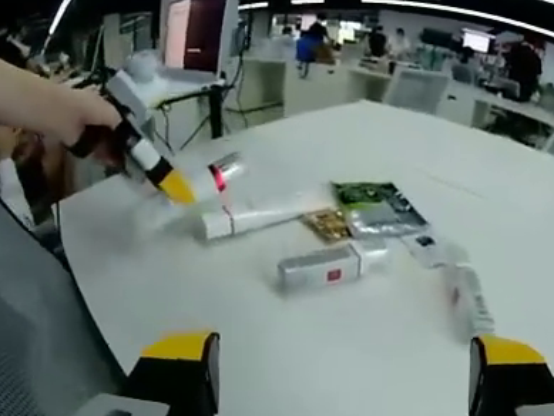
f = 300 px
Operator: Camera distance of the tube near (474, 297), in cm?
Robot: Approximately 23.6 centimetres
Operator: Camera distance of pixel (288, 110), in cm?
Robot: Approximately 316.1 centimetres
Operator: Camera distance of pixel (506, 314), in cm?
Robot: Approximately 24.1 centimetres
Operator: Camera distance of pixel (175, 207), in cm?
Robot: Approximately 44.9 centimetres
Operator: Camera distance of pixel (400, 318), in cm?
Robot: Approximately 26.3 centimetres
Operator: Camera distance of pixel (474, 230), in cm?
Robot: Approximately 37.8 centimetres
